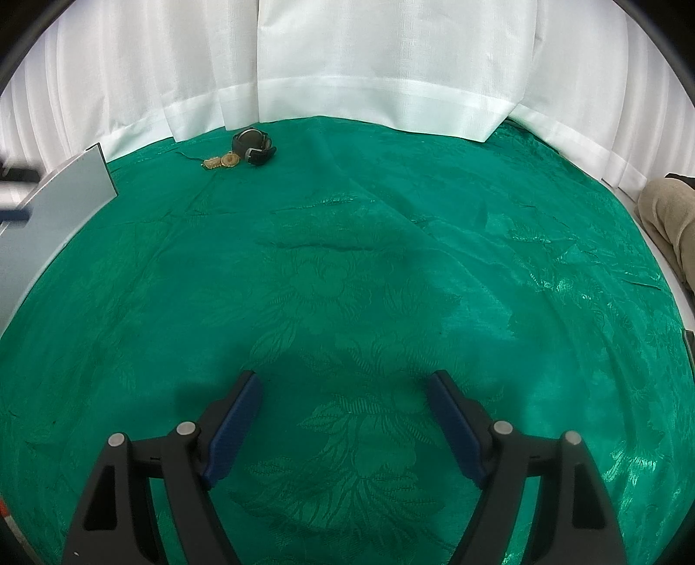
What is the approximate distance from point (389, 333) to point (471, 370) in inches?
1.77

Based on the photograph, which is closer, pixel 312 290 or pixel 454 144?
pixel 312 290

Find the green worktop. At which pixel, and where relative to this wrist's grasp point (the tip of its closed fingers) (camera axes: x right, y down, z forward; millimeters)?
(390,261), offset (26, -59, 31)

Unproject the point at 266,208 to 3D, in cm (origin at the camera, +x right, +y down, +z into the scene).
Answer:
(-6.4, -7.2, 20.0)

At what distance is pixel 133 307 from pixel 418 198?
23.3 centimetres

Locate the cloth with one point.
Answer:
(348, 278)

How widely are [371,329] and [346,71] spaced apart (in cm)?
43.5

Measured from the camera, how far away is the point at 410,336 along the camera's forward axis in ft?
0.421

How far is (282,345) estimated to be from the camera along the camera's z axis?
4.95 inches

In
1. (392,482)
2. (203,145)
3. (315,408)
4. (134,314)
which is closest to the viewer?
(392,482)

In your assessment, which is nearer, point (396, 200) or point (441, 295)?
point (441, 295)

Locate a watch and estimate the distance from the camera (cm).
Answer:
(254,147), 26.9 cm

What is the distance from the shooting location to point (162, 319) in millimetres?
134

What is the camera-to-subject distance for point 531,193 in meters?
0.237

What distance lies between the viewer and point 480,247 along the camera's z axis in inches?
6.68

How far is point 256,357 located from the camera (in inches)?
4.77

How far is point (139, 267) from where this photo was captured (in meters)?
0.165

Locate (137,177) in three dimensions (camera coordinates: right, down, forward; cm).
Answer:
(-34.1, -19.8, 30.2)

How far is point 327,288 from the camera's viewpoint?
0.483ft

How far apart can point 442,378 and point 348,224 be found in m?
0.123
